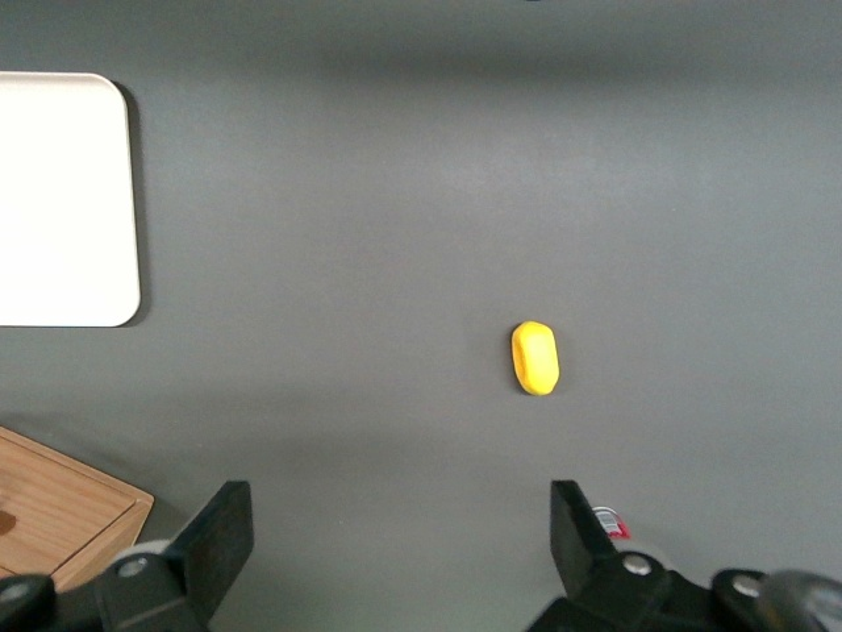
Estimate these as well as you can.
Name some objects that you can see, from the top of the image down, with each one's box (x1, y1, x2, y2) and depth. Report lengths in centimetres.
1. white tray: [0, 72, 141, 327], 53.8 cm
2. yellow object: [512, 321, 560, 395], 53.7 cm
3. wooden box: [0, 428, 154, 590], 51.6 cm

